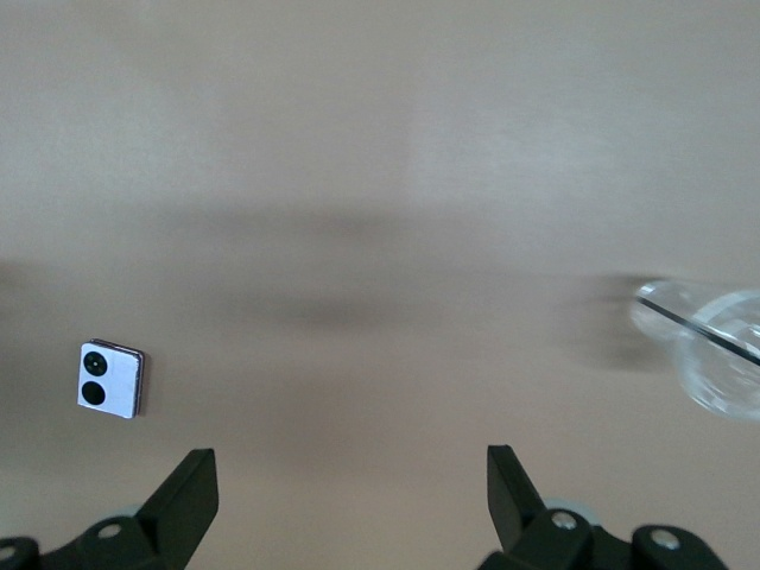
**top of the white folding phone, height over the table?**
2 centimeters

